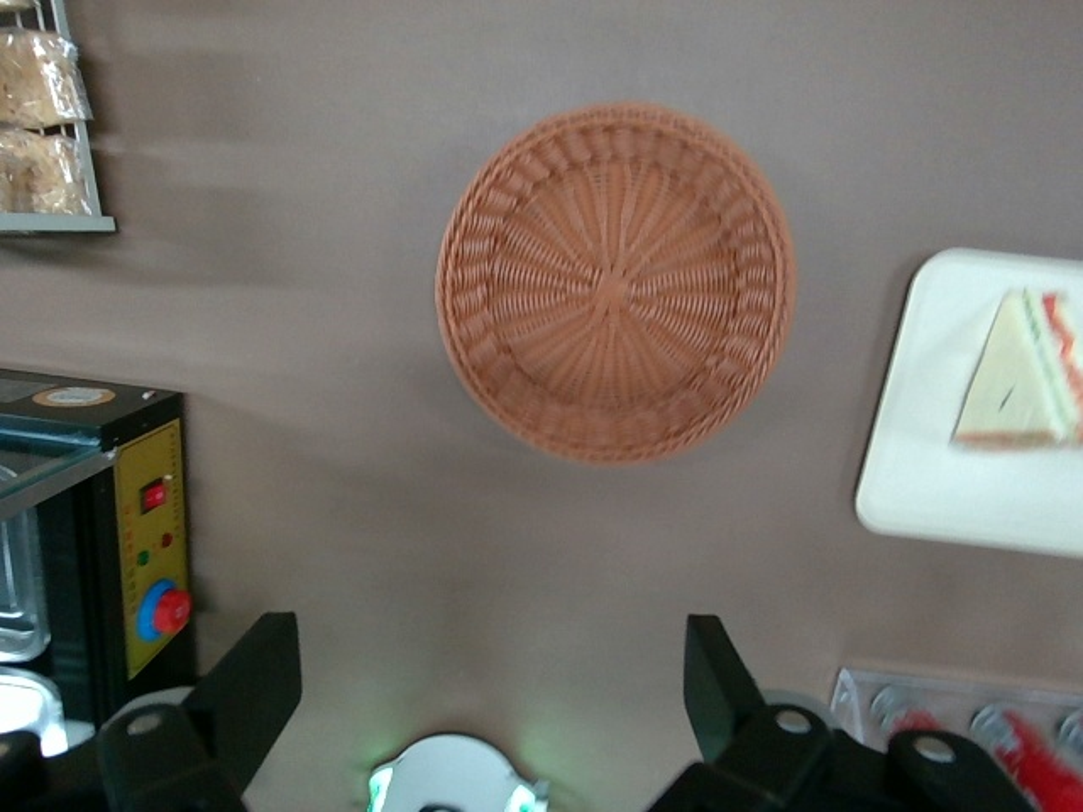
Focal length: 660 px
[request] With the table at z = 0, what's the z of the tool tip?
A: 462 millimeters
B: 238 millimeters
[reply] A: 462 millimeters
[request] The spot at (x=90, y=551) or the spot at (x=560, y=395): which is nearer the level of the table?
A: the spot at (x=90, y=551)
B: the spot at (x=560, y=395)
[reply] B: the spot at (x=560, y=395)
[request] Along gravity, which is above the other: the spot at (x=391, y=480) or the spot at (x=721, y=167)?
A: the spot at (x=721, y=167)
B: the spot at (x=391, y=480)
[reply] A: the spot at (x=721, y=167)
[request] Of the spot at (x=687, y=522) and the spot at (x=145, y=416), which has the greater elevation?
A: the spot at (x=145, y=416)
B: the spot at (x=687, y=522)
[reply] A: the spot at (x=145, y=416)
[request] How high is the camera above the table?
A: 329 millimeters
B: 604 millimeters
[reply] B: 604 millimeters
